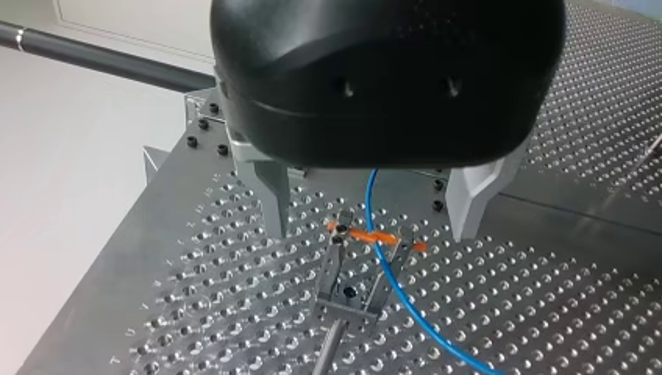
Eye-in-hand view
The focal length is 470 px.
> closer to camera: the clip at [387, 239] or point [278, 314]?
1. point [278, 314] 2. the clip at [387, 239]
2
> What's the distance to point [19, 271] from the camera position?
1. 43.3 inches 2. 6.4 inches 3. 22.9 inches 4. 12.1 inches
1
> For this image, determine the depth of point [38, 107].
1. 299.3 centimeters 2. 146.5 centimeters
2
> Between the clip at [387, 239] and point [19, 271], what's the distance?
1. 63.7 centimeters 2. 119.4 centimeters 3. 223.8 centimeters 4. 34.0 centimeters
2
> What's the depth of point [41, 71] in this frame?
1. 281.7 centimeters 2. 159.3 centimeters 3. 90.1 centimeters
2
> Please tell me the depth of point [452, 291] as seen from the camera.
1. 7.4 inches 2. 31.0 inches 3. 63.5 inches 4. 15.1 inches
4
